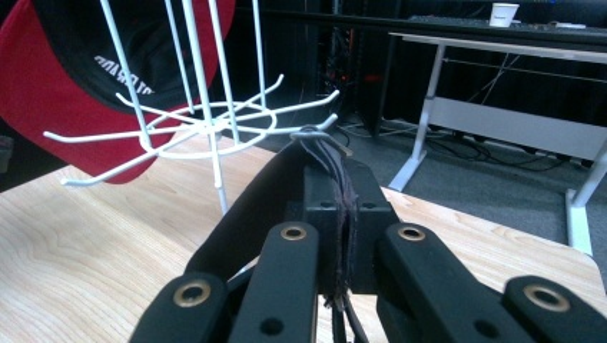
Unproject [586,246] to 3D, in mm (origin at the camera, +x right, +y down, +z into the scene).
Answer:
(1098, 293, 1199)

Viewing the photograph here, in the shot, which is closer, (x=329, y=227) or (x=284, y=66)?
(x=329, y=227)

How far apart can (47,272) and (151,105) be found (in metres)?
0.247

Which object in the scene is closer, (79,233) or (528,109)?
(79,233)

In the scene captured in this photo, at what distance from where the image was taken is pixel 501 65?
1.567m

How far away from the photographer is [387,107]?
7.119 feet

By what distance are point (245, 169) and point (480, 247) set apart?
0.388m

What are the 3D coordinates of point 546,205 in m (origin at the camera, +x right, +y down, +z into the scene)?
(1.148, 0.161, 1.457)

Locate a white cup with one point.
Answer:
[506, 13]

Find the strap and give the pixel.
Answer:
[344,207]

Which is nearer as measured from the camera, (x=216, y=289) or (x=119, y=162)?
(x=216, y=289)

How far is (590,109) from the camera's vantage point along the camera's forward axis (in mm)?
1501

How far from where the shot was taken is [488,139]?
1.953 metres

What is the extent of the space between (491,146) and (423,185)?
2.242 feet

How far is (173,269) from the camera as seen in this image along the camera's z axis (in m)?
0.374

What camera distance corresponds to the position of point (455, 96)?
1.756 metres

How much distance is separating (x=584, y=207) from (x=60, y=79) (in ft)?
6.159

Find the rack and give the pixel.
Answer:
(208, 120)

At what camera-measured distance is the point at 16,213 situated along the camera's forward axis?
0.453 meters

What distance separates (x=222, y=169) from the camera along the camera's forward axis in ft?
1.857
